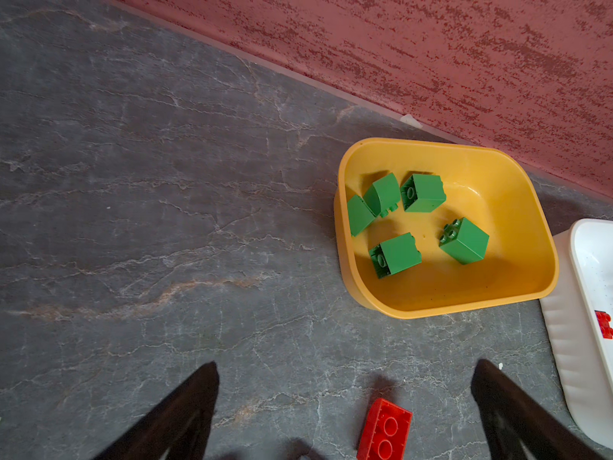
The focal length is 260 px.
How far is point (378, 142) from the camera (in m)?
0.259
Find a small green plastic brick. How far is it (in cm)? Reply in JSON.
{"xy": [395, 254], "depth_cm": 26.0}
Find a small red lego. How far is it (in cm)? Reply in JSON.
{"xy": [385, 435], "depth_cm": 22.2}
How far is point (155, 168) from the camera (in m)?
0.253
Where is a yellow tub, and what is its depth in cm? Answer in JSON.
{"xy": [487, 184], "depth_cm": 34.4}
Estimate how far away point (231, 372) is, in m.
0.219
